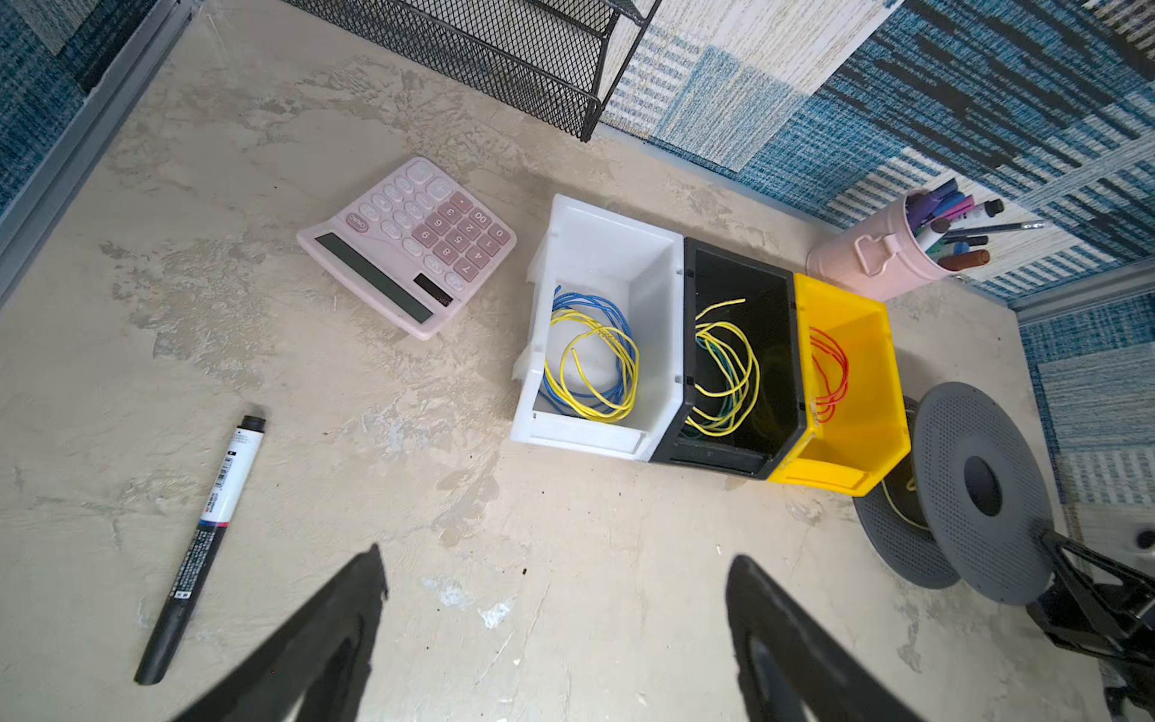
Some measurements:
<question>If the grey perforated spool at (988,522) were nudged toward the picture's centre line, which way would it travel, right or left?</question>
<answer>Left.</answer>
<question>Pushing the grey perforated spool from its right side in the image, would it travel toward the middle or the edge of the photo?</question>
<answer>The middle.</answer>
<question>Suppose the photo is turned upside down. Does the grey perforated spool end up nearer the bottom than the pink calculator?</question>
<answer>No.</answer>
